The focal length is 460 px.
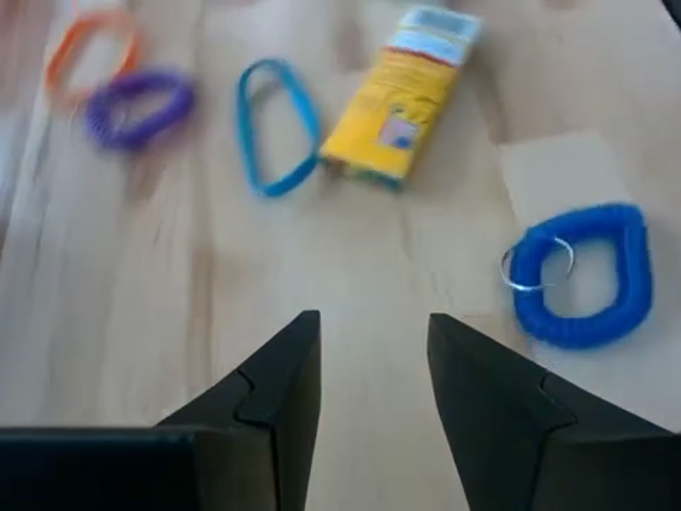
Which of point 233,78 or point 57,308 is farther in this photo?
point 233,78

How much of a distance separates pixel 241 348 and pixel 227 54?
155 mm

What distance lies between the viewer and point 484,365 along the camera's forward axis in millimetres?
78

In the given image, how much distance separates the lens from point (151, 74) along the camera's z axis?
0.227 meters

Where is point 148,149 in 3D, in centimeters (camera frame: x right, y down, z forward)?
(-9.1, -5.0, 21.5)

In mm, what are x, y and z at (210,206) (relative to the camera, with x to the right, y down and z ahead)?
(-56, -21, 197)

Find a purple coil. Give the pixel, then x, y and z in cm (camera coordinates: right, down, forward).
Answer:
[139,110], at (-10.0, -7.2, 22.5)

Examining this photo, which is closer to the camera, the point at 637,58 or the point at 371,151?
the point at 371,151

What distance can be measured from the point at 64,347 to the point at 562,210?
0.201 meters

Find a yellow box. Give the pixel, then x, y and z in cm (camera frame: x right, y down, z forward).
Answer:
(402,97), at (2.6, -6.6, 19.2)

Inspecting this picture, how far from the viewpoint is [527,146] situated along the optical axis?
0.627 ft

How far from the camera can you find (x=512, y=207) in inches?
7.09

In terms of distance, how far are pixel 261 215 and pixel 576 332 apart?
4.92 inches

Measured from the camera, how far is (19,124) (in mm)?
234

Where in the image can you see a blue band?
(275,124)

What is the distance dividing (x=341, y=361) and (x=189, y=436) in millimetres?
131

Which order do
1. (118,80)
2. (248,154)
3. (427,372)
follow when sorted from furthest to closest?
(118,80)
(248,154)
(427,372)

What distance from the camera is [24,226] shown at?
0.673ft

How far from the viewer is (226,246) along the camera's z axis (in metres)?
0.188

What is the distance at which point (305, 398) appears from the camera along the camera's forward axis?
81 millimetres
